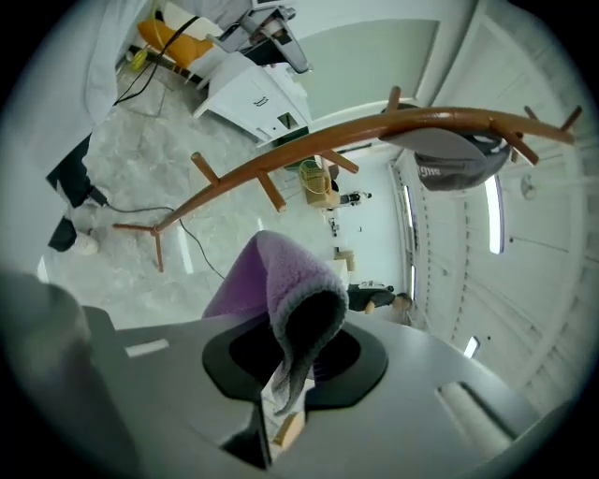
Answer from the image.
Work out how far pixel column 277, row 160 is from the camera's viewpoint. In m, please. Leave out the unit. 0.21
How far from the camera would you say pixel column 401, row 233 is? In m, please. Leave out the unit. 4.07
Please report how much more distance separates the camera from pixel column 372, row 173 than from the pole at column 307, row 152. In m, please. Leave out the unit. 4.16
